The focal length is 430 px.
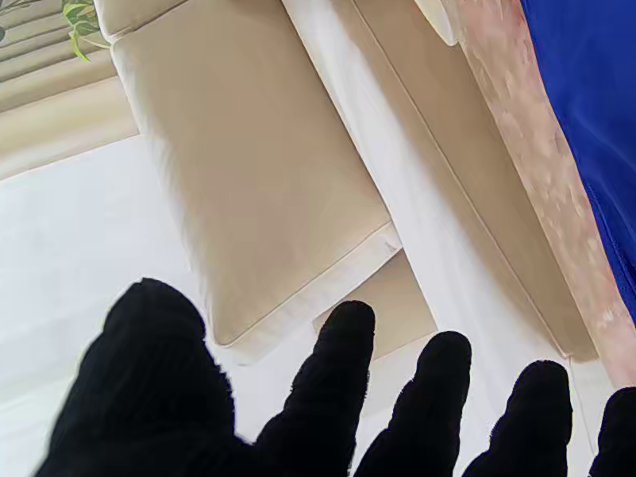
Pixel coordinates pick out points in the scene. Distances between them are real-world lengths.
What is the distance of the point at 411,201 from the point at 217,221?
211 mm

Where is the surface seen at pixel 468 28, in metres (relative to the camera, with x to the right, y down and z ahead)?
(0.152, -0.210, 0.430)

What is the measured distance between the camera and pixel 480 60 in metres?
0.431

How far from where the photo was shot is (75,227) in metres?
0.531

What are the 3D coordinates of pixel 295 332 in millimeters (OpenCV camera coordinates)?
(-21, 97, 451)

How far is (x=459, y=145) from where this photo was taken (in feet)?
1.468

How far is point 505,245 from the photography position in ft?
1.386

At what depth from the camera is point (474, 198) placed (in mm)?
435

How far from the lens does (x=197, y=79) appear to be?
1.718ft

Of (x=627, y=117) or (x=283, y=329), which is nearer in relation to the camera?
(x=627, y=117)

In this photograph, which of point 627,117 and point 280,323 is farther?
point 280,323

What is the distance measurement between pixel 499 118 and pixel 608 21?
0.230m

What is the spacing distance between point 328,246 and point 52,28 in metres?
0.414

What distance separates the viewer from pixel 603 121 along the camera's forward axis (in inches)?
9.35

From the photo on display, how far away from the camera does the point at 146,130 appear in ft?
1.676

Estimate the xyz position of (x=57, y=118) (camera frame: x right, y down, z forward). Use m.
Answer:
(-0.288, -0.133, 0.521)

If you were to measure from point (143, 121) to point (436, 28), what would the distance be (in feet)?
1.131

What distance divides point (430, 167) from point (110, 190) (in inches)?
14.52

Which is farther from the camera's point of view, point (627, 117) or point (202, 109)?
point (202, 109)

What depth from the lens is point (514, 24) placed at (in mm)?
342

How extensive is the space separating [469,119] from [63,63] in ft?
1.522
